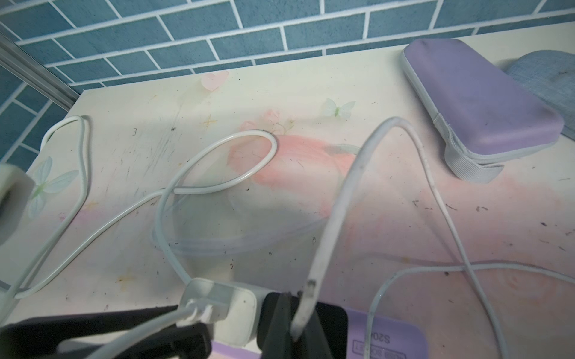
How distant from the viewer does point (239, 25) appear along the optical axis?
1.077ft

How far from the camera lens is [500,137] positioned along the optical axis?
0.166m

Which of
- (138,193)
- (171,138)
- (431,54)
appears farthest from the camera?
(171,138)

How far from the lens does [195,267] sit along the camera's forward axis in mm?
204

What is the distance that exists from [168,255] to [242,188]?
0.099m

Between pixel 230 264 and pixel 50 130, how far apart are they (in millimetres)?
406

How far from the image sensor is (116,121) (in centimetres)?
32.7

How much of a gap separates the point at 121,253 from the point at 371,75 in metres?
0.366

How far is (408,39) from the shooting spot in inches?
12.29

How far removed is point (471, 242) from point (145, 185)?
35.2 cm

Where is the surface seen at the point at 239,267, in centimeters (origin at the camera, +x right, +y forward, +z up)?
(-4.8, 19.5, -7.3)

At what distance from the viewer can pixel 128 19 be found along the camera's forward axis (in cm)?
32.5

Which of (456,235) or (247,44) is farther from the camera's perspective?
(247,44)

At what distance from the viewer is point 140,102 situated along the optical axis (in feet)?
1.103

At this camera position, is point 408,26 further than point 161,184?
Yes

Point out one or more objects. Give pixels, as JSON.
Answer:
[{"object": "white cable", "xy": [336, 211]}]

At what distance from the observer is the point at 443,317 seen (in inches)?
6.01

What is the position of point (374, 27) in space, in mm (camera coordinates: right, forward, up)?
(129, 308, 226)
